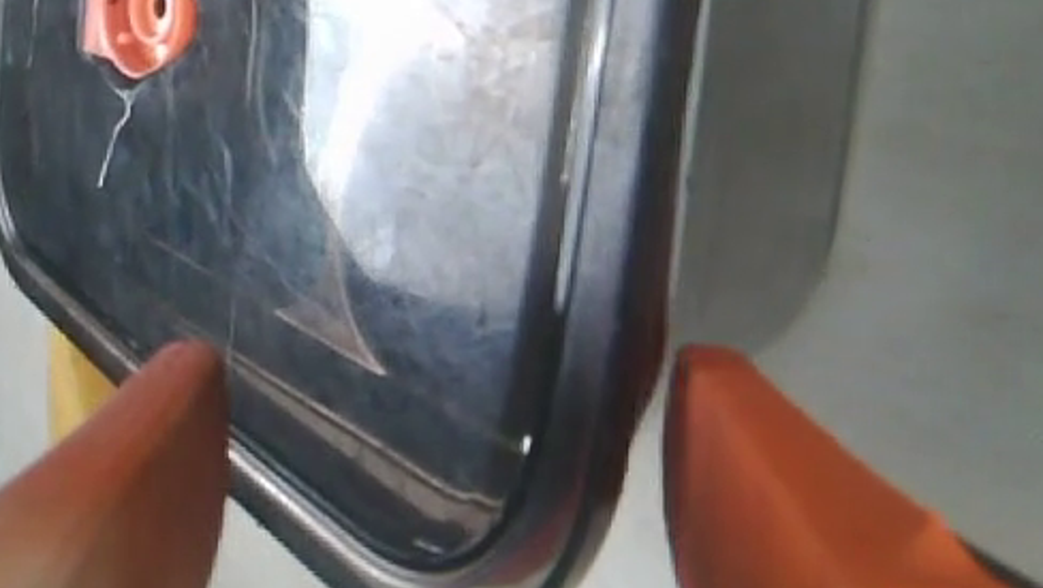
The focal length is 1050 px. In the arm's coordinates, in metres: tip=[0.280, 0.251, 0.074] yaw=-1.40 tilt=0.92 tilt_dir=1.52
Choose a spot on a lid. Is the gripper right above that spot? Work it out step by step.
Lid: at (362, 133)
Going straight down, the gripper lands at: (569, 384)
Error right in the picture ≈ -0.040 m
Error up in the picture ≈ 0.026 m
Picture right, in the arm's axes = (cos(yaw), sin(yaw)) = (cos(-1.40), sin(-1.40)) = (0.170, -0.985)
Picture up, in the arm's axes = (-sin(yaw), cos(yaw)) = (0.985, 0.170)
Move = error right * picture right + error up * picture up = -0.040 * (0.170, -0.985) + 0.026 * (0.985, 0.170) = (0.019, 0.044) m
Goal = tip + move = (0.280, 0.251) + (0.019, 0.044) = (0.299, 0.295) m
Distance to move = sqrt(0.019^2 + 0.044^2) = 0.048 m
Lined up (within 0.02 m)? 0.048 >= 0.02, so no
